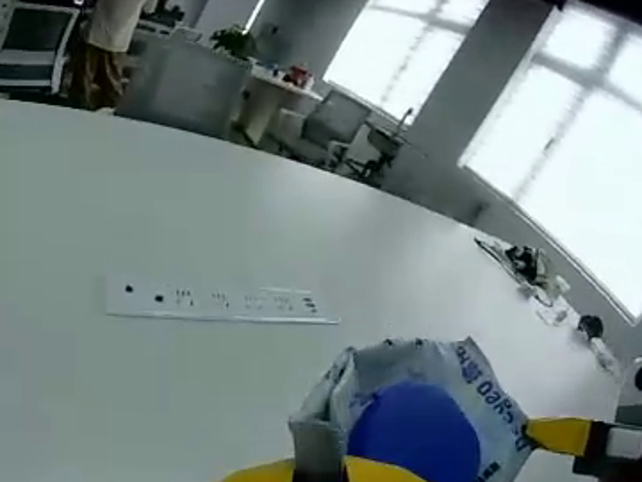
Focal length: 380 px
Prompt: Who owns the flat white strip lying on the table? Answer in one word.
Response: Unknown

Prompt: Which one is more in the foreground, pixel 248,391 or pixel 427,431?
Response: Pixel 427,431 is closest.

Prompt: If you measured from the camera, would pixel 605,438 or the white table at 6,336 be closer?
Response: pixel 605,438

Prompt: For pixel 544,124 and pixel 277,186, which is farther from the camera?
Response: That's pixel 544,124.

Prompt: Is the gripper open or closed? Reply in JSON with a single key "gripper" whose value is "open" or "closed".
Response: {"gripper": "open"}

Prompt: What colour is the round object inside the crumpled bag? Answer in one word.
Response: Blue

